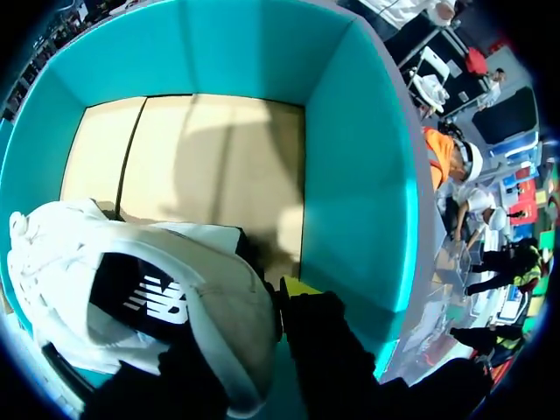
Q: What's the distance to the spot at (407, 199) from the camera position (inches)?
A: around 2.6 inches
Q: What's the range from the camera to the spot at (366, 215) (inches)?
A: around 3.7 inches
Q: Relative to the camera, is the spot at (364, 181) farther off than the spot at (268, 228)?
A: no
Q: The spot at (366, 215) and the spot at (407, 199): distance (inches)?
A: around 1.2 inches
Q: Of the spot at (206, 188) and the spot at (412, 182), which one is farther from the camera?
A: the spot at (206, 188)
Q: Estimate how far from the lens the spot at (374, 93) is. Use inches.
A: around 3.3 inches
